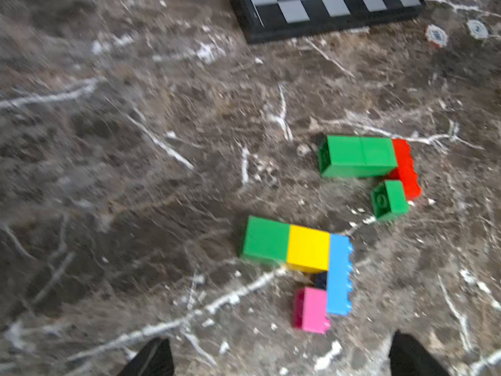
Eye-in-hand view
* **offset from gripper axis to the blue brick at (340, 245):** 6 cm to the right, 9 cm down
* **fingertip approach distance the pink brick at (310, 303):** 12 cm
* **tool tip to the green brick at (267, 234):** 18 cm
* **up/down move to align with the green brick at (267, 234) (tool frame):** 8 cm down
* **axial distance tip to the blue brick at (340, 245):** 16 cm
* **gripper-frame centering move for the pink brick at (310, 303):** 3 cm to the right, 12 cm down
